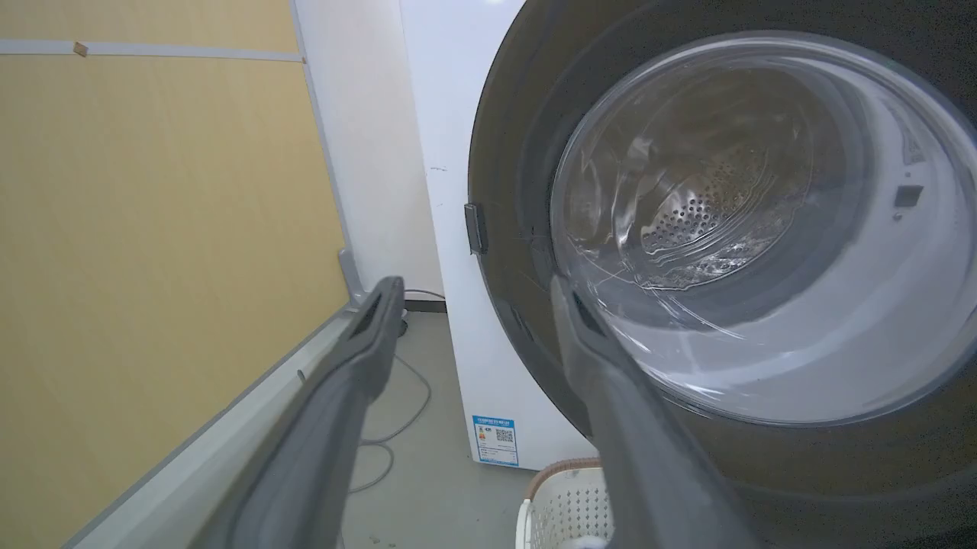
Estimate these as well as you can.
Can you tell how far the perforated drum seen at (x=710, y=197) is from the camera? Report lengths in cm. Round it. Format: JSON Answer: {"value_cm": 42}
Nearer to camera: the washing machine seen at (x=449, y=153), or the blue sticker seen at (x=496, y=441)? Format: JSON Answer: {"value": "washing machine"}
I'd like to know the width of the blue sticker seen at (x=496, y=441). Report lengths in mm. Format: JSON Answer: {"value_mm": 70}
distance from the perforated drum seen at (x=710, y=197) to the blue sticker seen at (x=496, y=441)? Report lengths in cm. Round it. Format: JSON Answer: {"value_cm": 48}
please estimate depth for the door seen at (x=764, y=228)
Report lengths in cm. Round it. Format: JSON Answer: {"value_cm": 41}
